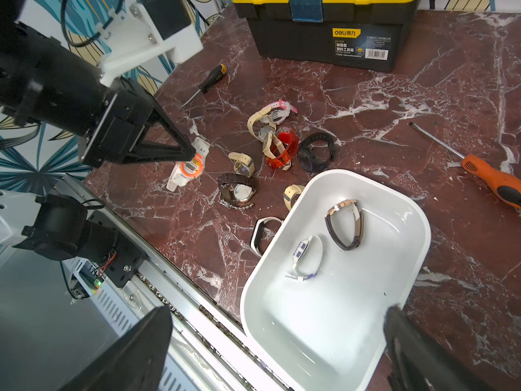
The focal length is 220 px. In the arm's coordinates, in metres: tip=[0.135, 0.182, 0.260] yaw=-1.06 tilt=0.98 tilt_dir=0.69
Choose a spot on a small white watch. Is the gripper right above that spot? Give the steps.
Small white watch: at (304, 256)
Going straight down, the gripper lands at: (320, 319)
Gap right in the picture: about -0.016 m
Gap up in the picture: about 0.079 m
Picture right, in the arm's axes = (cos(yaw), sin(yaw)) = (cos(-1.06), sin(-1.06)) = (0.489, -0.872)
Picture up, in the arm's axes = (-sin(yaw), cos(yaw)) = (0.872, 0.489)
Move = gap right * picture right + gap up * picture up = -0.016 * (0.489, -0.872) + 0.079 * (0.872, 0.489) = (0.061, 0.053) m
Goal = tip + move = (0.135, 0.182) + (0.061, 0.053) = (0.196, 0.235) m
Length of the move = sqrt(0.061^2 + 0.053^2) = 0.081 m
Lined up (within 0.02 m)? 0.081 >= 0.02, so no
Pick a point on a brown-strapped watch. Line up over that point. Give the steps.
Brown-strapped watch: at (344, 223)
Going straight down, the gripper lands at: (320, 319)
Gap right in the picture: about 0.050 m
Gap up in the picture: about 0.123 m
Picture right, in the arm's axes = (cos(yaw), sin(yaw)) = (cos(-1.06), sin(-1.06)) = (0.489, -0.872)
Picture up, in the arm's axes = (-sin(yaw), cos(yaw)) = (0.872, 0.489)
Move = gap right * picture right + gap up * picture up = 0.050 * (0.489, -0.872) + 0.123 * (0.872, 0.489) = (0.132, 0.017) m
Goal = tip + move = (0.135, 0.182) + (0.132, 0.017) = (0.267, 0.199) m
Length of the move = sqrt(0.132^2 + 0.017^2) = 0.133 m
Already lined up (within 0.02 m)? 0.133 >= 0.02, so no
